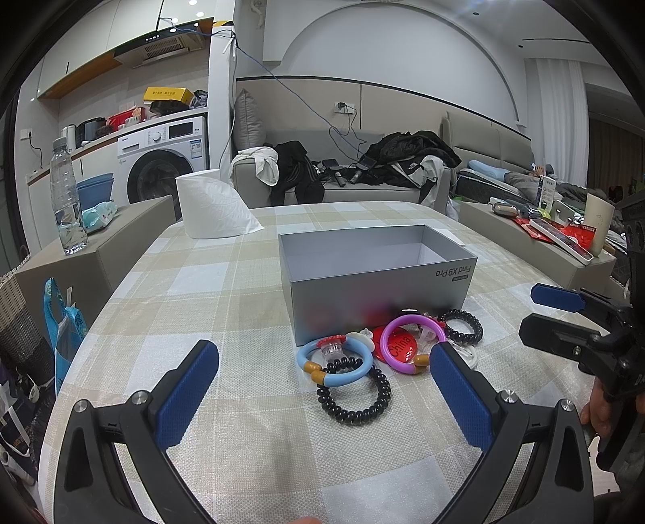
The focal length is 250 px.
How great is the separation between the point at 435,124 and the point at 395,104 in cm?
46.5

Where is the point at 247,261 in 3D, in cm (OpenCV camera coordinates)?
(-10.5, -2.0, 33.9)

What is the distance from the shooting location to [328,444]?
4.96 inches

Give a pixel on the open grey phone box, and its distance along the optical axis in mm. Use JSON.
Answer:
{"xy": [379, 278], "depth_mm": 188}

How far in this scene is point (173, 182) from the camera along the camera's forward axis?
1208 mm

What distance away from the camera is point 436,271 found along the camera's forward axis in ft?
0.66

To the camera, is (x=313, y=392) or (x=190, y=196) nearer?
(x=313, y=392)

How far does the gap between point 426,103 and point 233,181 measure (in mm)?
1916

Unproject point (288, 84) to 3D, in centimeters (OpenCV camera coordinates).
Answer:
(-25.9, -147.9, 149.1)

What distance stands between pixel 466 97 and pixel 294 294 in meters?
2.94

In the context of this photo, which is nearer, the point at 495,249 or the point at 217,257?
the point at 217,257

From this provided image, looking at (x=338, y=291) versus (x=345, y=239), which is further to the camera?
(x=345, y=239)

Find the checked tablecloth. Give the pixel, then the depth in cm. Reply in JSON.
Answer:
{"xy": [225, 282], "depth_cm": 28.9}

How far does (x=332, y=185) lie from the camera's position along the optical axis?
133.1cm

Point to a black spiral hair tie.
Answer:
(354, 396)

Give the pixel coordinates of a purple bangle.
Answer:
[409, 340]

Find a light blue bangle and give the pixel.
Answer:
(334, 360)

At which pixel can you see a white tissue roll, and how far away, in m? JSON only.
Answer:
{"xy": [210, 208], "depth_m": 0.399}

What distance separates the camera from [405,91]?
169.4cm

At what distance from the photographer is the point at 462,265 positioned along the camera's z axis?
0.678 feet

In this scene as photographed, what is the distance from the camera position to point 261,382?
0.552 feet

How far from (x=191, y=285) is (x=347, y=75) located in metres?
2.12

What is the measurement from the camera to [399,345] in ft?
0.64
